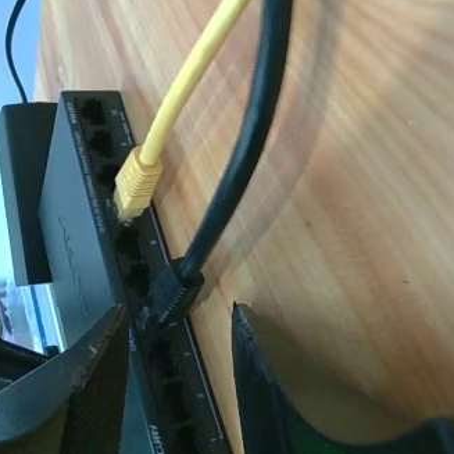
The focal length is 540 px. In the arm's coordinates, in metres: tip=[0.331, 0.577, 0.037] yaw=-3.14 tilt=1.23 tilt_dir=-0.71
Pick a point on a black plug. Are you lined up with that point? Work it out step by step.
Black plug: at (171, 299)
Going straight down, the gripper lands at: (237, 302)
Error right in the image ≈ -0.015 m
Error up in the image ≈ -0.001 m
Image right, in the arm's axes = (cos(yaw), sin(yaw)) = (cos(-3.14), sin(-3.14)) = (-1.000, -0.002)
Image up, in the arm's axes = (-sin(yaw), cos(yaw)) = (0.002, -1.000)
Move = error right × image right + error up × image up = -0.015 × (-1.000, -0.002) + (-0.001) × (0.002, -1.000) = (0.015, 0.001) m
Target = tip + move = (0.331, 0.577) + (0.015, 0.001) = (0.346, 0.578) m
Distance to move = √(0.015² + 0.001²) = 0.015 m
Lined up (within 0.02 m)? 0.015 < 0.02, so yes
